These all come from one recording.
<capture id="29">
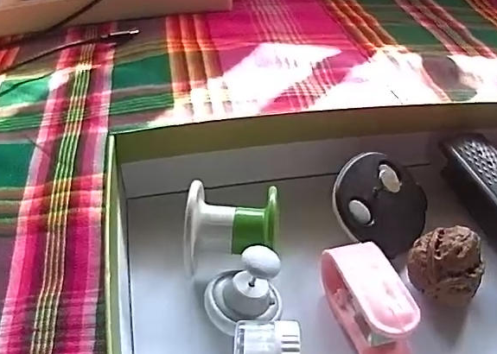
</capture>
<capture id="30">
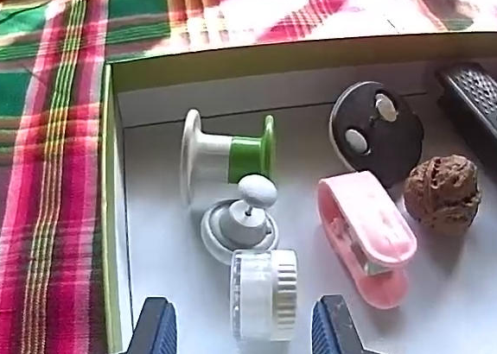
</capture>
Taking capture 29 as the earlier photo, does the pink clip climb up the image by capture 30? yes
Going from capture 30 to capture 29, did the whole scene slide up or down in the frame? down
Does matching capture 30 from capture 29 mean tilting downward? yes
